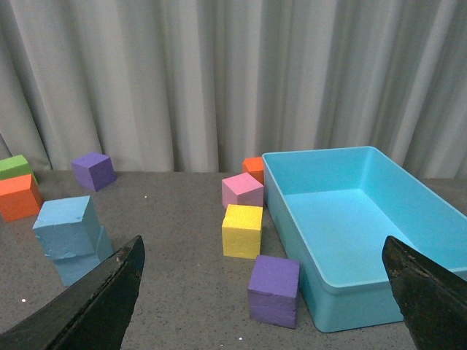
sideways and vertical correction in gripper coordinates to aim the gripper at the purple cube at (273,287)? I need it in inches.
The alignment correction needed for the purple cube at (273,287) in the gripper frame is 1.5 inches right and 8.5 inches down.
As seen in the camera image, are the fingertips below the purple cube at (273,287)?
No.
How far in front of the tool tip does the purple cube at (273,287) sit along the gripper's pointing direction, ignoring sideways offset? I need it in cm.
The forward distance from the fingertips along the gripper's pointing direction to the purple cube at (273,287) is 15.8 centimeters.
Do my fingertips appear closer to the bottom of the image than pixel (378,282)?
No.
